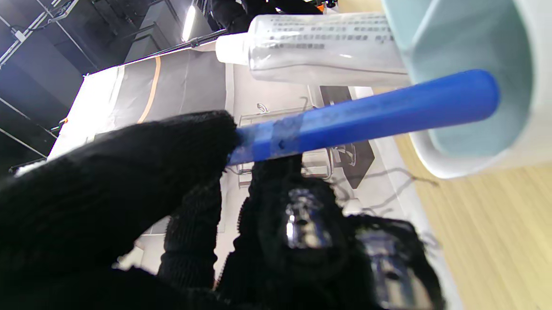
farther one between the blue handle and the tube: The tube
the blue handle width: 0.014 m
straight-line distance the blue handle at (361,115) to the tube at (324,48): 0.052 m
